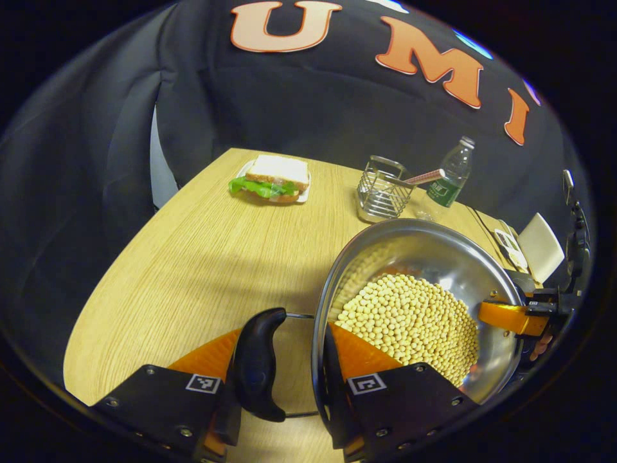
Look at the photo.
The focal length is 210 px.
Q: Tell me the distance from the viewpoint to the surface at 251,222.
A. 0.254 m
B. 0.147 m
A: A
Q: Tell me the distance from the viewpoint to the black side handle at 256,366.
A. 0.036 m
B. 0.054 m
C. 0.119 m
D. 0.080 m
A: D
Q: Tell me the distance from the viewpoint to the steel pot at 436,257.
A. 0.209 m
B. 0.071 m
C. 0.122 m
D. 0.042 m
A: A
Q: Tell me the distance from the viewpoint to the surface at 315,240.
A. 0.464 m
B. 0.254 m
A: B
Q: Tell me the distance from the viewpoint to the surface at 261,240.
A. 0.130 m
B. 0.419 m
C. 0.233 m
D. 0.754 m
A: C
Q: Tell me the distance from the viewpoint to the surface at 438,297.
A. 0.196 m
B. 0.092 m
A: A
